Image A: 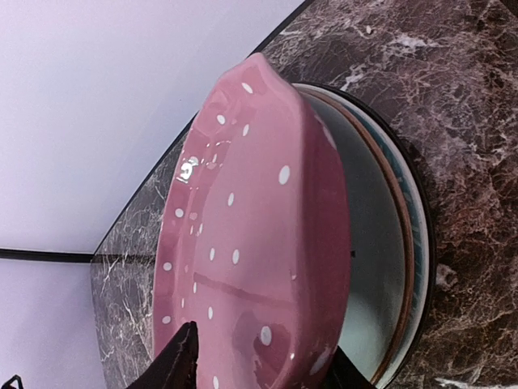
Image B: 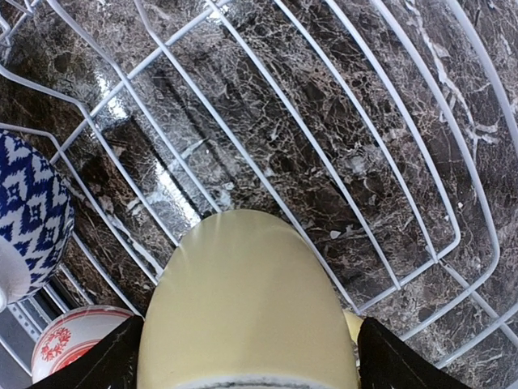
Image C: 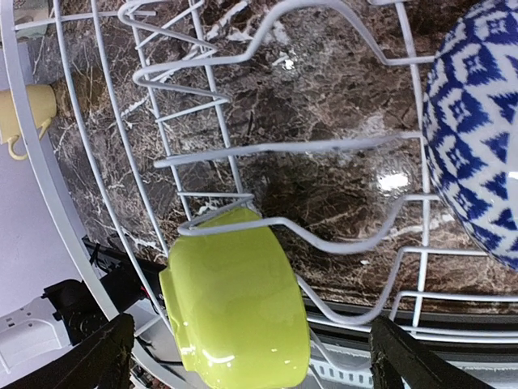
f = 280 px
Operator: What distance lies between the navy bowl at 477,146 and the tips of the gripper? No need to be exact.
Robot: That's about 0.10 m.
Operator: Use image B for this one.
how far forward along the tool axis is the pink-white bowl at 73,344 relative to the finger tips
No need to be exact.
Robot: Looks like 0.01 m.
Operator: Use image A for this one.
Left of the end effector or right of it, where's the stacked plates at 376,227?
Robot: The stacked plates at 376,227? right.
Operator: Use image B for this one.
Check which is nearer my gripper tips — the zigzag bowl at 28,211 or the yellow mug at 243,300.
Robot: Go with the yellow mug.
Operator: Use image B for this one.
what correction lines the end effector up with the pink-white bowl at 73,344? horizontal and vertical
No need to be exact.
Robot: Move 0.10 m to the left and 0.04 m down to align with the pink-white bowl at 73,344.
